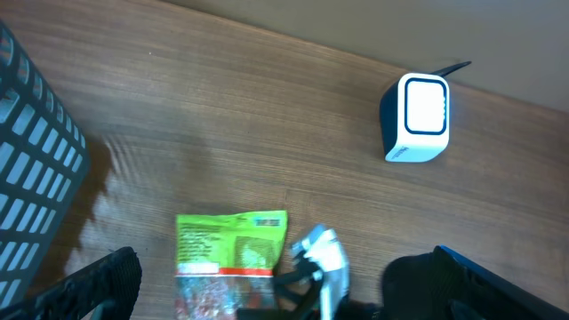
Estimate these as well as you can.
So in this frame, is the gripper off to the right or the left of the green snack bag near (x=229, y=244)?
right
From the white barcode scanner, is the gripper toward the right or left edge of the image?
left
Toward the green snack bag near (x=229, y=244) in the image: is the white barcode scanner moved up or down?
down
